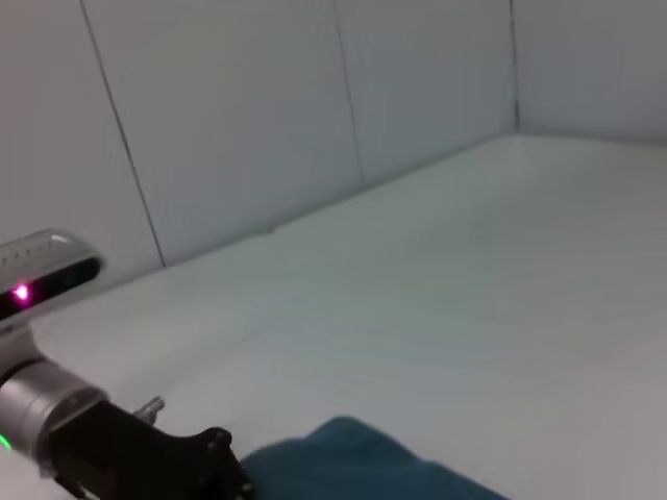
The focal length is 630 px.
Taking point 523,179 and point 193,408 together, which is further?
point 523,179

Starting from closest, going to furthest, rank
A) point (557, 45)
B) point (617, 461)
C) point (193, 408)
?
point (617, 461)
point (193, 408)
point (557, 45)

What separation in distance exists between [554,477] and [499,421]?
0.070 m

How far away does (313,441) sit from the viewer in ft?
1.657

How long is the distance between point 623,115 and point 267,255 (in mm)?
606

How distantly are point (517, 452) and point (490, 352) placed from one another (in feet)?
0.445

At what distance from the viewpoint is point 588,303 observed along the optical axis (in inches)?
24.94

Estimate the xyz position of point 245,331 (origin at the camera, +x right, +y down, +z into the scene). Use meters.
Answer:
(-0.109, 0.092, 0.723)

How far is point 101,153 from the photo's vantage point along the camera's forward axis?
83.1cm

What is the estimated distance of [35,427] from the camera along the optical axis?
1.253ft

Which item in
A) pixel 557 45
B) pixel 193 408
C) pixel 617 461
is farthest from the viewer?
pixel 557 45

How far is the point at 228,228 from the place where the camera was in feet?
3.167

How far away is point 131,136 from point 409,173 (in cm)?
49.8

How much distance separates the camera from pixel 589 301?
0.637 m

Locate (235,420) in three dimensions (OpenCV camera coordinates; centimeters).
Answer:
(-9.4, 15.1, 56.6)

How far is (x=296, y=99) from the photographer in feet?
3.175

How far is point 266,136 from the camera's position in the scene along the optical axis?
37.67 inches

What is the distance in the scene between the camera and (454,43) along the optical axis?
43.65 inches

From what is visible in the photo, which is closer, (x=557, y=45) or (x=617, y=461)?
(x=617, y=461)

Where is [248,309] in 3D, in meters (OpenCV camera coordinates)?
(-0.113, 0.072, 0.778)

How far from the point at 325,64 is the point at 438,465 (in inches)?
27.13

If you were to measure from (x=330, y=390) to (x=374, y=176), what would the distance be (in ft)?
1.895

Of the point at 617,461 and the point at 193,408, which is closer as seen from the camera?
the point at 617,461
